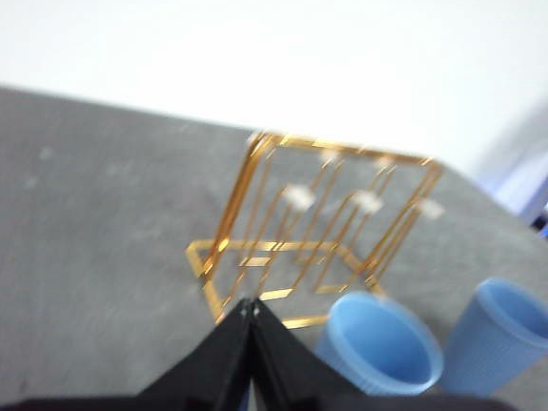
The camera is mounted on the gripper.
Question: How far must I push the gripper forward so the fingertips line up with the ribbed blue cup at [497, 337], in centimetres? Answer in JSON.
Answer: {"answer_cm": 22.2}

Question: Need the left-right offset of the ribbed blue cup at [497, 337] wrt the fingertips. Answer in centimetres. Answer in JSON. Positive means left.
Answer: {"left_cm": -22.6}

